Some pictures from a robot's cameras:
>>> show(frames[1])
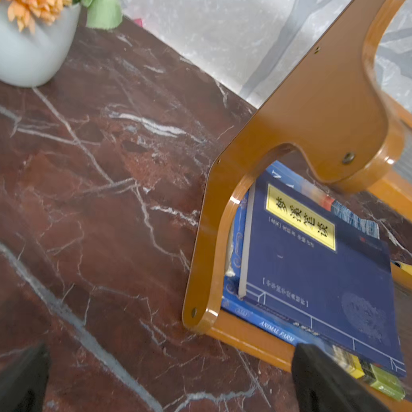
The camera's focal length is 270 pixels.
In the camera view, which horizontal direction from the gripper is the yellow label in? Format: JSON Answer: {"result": "right"}
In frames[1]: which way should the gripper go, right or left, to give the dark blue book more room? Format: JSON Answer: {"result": "left"}
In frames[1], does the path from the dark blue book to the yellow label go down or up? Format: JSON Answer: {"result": "up"}
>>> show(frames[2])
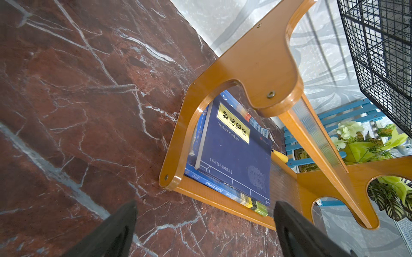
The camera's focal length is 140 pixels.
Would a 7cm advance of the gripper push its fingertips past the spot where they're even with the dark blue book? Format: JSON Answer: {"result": false}
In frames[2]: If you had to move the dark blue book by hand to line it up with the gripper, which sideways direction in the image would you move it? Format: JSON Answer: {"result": "left"}
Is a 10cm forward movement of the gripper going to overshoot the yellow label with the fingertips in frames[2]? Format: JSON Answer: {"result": false}
